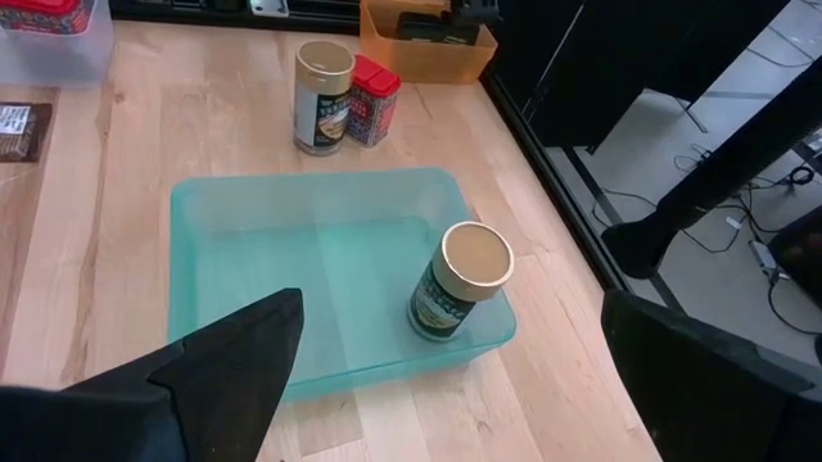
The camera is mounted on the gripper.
How far is the teal tray at column 332, row 235 laterally from where the fingertips are? Roughly is fine. Reply in plain English.
For the teal tray at column 332, row 235: 9 cm to the left.

Along the gripper's pointing direction, how far is the fingertip plane from the teal tray at column 332, row 235? Roughly is fine. Reply in plain English.
Looks like 30 cm.

